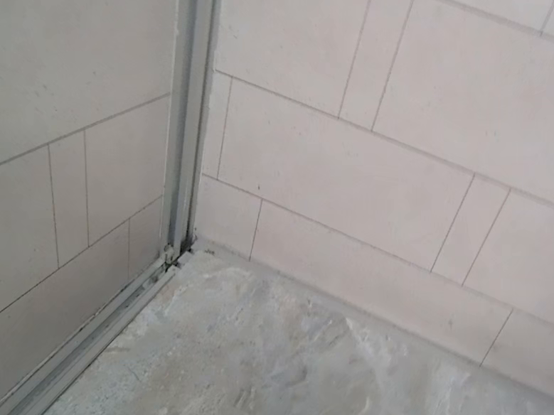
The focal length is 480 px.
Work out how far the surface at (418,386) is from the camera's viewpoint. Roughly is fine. about 46 centimeters
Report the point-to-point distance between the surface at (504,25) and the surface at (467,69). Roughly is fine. about 4 centimeters
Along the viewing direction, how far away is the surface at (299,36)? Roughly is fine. about 46 centimeters
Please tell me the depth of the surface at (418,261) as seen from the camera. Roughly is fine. about 51 centimeters
